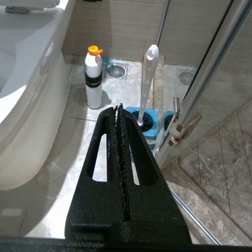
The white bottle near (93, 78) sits 69.9 centimetres from the camera.
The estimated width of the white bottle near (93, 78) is 5.5 centimetres.
